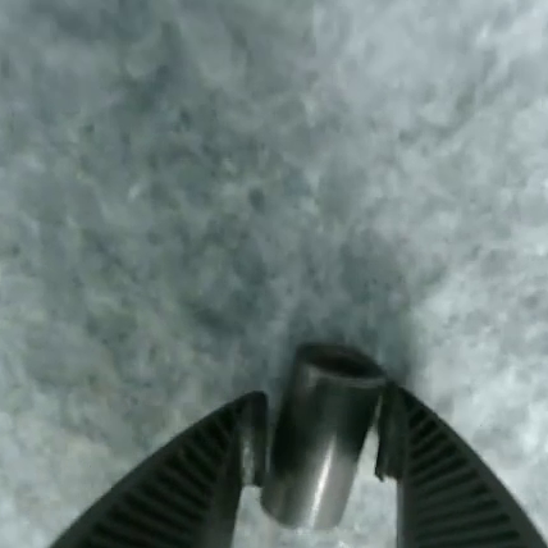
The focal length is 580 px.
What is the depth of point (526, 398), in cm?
11.7
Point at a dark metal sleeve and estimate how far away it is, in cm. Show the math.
Position in the image: (323, 433)
Edges: (292, 526), (348, 347)
Apparent span = √((348 − 292)² + (526 − 347)²) = 188 px
True span ≈ 3.7 cm
Distance = focal length × true span ÷ apparent span = 580 × 3.7 ÷ 188 = 11.4 cm
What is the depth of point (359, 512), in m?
0.13
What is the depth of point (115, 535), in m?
0.08
